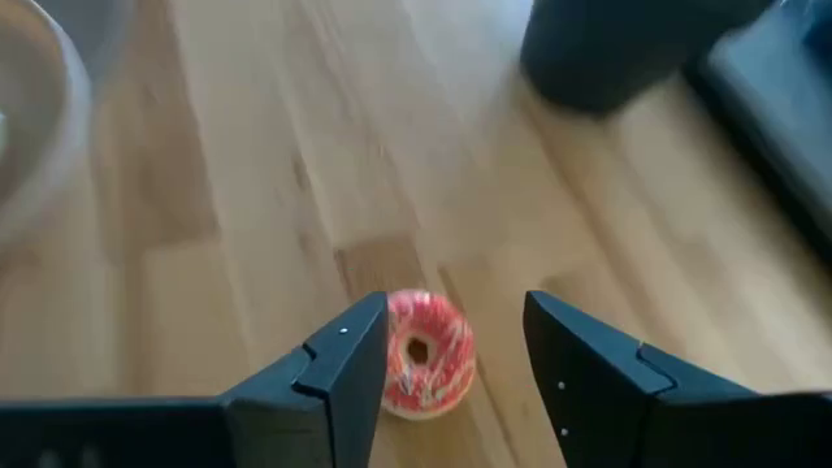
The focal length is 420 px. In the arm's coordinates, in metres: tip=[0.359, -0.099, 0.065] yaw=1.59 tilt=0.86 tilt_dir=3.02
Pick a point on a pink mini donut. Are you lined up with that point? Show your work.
Pink mini donut: pixel (432, 359)
Spot straight below the gripper: (420, 360)
Gap right in the image ≈ 0.005 m
Gap up in the image ≈ 0.000 m
Image right, in the arm's axes = (cos(yaw), sin(yaw)) = (cos(1.59), sin(1.59)) = (-0.019, 1.000)
Image up, in the arm's axes = (-sin(yaw), cos(yaw)) = (-1.000, -0.019)
Move = gap right · image right + gap up · image up = 0.005 · (-0.019, 1.000) + 0.000 · (-1.000, -0.019) = (0.000, 0.005) m
Target = tip + move = (0.359, -0.099) + (0.000, 0.005) = (0.359, -0.094) m
Distance to move = √(0.000² + 0.005²) = 0.005 m
Lined up (within 0.02 m)? 0.005 < 0.02, so yes
